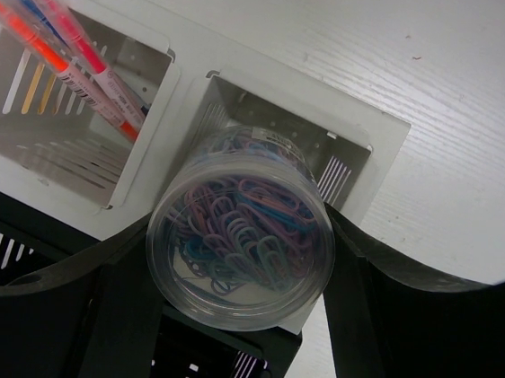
[INFO] the orange highlighter located at 9,19 from gripper fingertips: 12.8 cm
